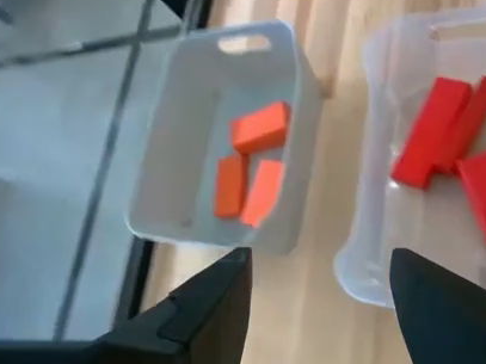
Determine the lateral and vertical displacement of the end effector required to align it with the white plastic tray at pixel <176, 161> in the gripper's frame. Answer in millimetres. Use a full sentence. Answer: In the gripper's frame, pointing the fingers straight at the white plastic tray at pixel <176, 161> calls for a shift of 127 millimeters left and 39 millimeters down.
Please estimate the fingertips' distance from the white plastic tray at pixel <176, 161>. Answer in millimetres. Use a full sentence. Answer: The distance from the fingertips to the white plastic tray at pixel <176, 161> is 307 millimeters.
